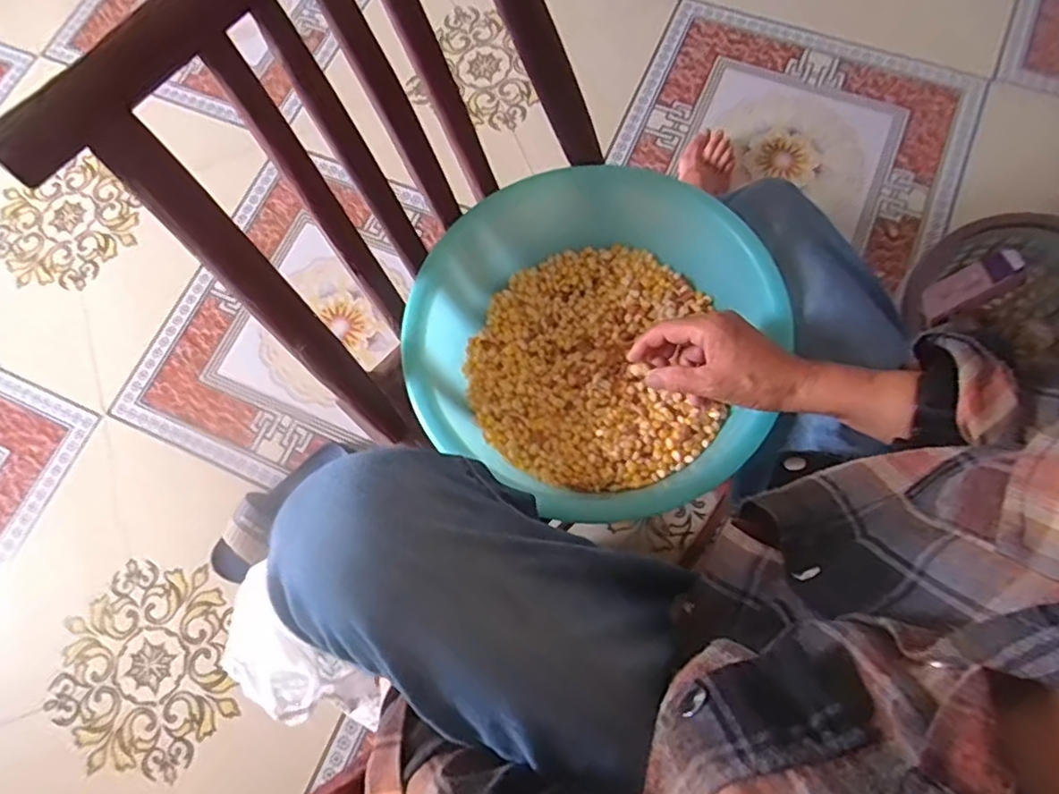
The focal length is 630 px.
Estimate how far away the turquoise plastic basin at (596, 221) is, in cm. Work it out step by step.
Edge pixels: (401, 343), (794, 343)
Actual size ≈ 37.9 cm
Size in pixels = 794 - 401 = 393 px
Depth = focal length * actual size / size in pixels = 630 * 37.9 / 393 = 60.8 cm
